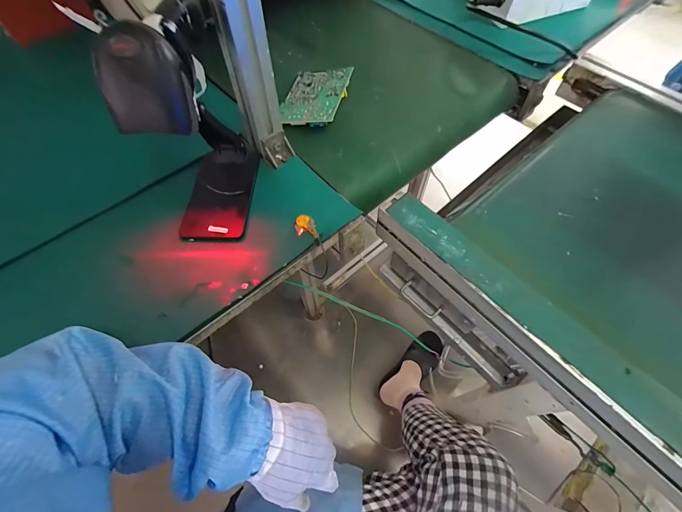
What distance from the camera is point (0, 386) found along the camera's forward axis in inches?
9.33

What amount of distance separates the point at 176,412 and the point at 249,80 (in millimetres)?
355

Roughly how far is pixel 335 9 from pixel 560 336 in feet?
2.457

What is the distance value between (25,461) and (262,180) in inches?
13.75

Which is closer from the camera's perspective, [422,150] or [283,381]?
[422,150]

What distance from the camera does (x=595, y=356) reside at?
0.300m

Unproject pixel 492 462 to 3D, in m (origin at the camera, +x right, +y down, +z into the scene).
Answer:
(0.218, 0.296, 0.471)

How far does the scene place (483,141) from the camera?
931 mm

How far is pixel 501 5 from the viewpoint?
60.5cm

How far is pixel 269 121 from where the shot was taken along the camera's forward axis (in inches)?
17.25

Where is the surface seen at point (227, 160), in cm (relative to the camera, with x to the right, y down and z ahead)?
(-16.0, -13.5, 46.3)

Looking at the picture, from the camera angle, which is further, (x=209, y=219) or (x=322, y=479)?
(x=209, y=219)

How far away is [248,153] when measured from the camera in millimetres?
468

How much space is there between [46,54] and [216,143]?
0.398 meters

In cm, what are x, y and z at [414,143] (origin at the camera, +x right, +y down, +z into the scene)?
(11.2, -17.2, 50.2)

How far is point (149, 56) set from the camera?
26.0cm

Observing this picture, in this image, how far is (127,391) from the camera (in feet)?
0.855

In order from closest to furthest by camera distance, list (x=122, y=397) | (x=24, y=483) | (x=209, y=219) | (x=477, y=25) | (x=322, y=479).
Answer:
(x=24, y=483) → (x=122, y=397) → (x=322, y=479) → (x=209, y=219) → (x=477, y=25)

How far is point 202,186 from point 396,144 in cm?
28.6

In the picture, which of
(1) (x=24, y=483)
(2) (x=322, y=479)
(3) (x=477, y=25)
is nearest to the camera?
(1) (x=24, y=483)

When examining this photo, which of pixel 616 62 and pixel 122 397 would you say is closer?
pixel 122 397

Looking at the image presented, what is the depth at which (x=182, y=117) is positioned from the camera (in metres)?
0.286

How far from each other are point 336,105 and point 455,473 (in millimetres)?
558
